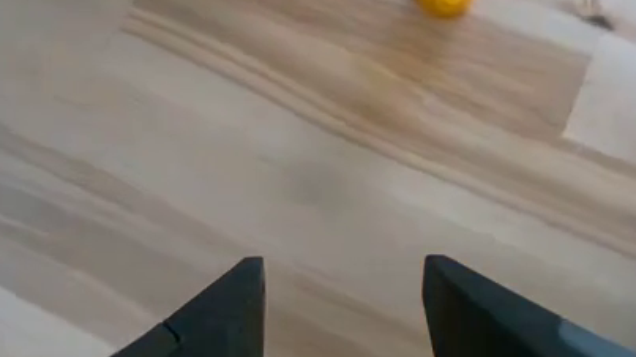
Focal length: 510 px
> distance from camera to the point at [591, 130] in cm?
18.8
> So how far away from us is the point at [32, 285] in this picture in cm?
18.1
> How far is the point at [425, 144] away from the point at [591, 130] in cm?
6.0
